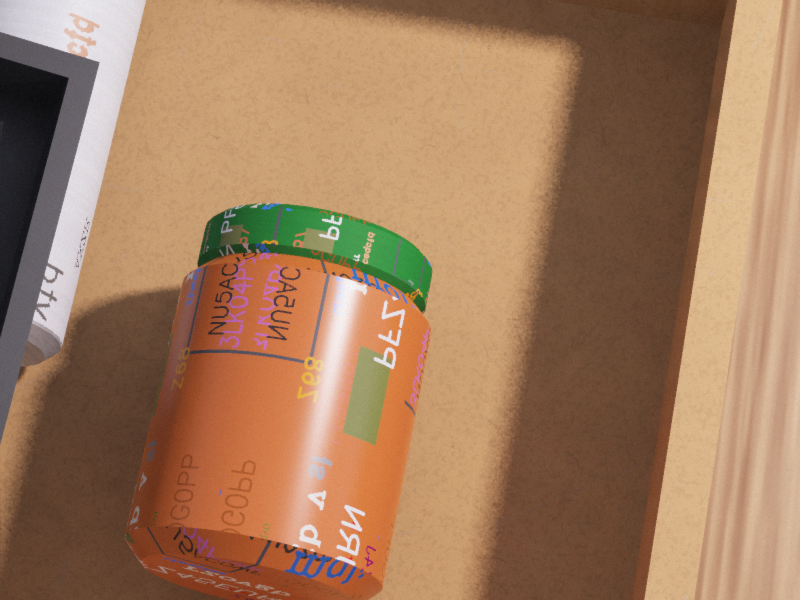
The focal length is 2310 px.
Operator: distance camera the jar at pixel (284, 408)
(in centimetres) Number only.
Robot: 62.4
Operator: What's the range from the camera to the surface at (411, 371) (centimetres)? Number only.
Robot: 65.0
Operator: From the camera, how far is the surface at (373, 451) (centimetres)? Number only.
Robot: 63.3
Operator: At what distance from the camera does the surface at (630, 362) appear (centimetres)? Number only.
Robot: 70.2
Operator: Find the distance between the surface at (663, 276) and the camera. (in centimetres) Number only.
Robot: 71.1
